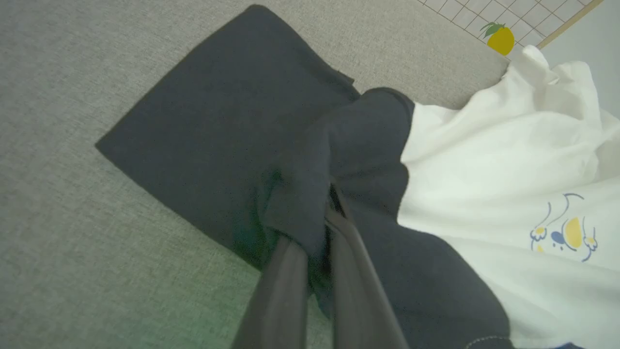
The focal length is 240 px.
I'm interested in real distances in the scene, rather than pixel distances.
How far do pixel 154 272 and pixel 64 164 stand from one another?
0.223 feet

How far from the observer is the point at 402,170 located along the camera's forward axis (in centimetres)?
15.1

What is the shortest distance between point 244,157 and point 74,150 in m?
0.08

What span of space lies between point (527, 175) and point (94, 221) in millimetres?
284

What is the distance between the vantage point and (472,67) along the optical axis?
0.800 feet

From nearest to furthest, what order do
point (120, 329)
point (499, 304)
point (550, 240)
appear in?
point (120, 329) < point (499, 304) < point (550, 240)

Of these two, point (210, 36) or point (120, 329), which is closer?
point (120, 329)

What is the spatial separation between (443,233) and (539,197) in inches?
3.89

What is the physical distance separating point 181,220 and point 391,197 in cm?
11.5

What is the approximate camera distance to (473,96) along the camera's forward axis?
0.21 metres

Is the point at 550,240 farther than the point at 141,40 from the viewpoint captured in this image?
Yes

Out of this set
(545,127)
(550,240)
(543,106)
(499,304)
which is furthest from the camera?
(543,106)

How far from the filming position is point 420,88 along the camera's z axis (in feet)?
0.64

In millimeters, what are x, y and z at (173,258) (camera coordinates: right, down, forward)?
(-62, 42, 106)

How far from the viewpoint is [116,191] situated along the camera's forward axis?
0.358 feet

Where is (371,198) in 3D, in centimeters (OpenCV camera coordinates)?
(3.7, 1.9, 14.1)

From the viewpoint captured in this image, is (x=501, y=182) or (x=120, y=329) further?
(x=501, y=182)

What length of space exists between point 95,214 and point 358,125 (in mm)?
138

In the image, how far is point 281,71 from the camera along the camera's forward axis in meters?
0.16

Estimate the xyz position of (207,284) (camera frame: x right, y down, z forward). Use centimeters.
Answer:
(-4.6, 5.3, 10.5)

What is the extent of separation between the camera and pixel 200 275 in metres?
0.11

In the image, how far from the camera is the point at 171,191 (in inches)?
4.55

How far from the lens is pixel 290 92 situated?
158 millimetres
